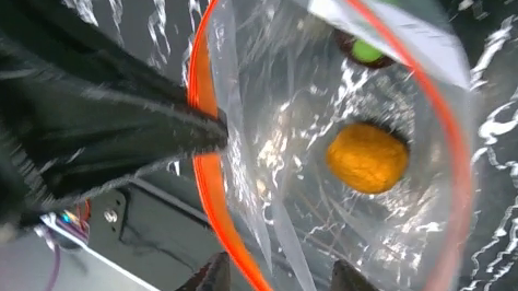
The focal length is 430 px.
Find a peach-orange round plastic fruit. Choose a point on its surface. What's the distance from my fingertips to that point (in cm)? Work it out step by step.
Where the fingertips would meet: pixel (276, 266), depth ≈ 14.9 cm
Peach-orange round plastic fruit: pixel (368, 159), depth ≈ 35.2 cm
Forward = object depth - fingertip depth = 35.2 - 14.9 = 20.3 cm
Right of the fingertips ≈ 7.3 cm
Down from the fingertips ≈ -6.1 cm
Total distance = sqrt(forward^2 + right^2 + down^2) = sqrt(20.3^2 + 7.3^2 + (-6.1)^2) = 22.4 cm
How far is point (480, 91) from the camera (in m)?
0.344
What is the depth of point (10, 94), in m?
0.138
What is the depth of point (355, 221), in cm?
42.5
